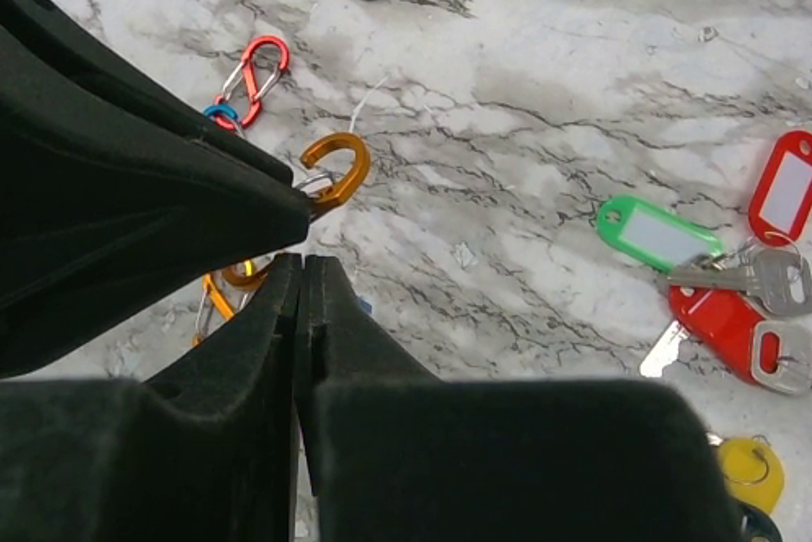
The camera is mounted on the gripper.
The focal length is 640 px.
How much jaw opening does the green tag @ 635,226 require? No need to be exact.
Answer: ~2 cm.
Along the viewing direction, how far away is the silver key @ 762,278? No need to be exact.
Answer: ~23 cm.
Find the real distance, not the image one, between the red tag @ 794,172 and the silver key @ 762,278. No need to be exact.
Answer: ~5 cm.
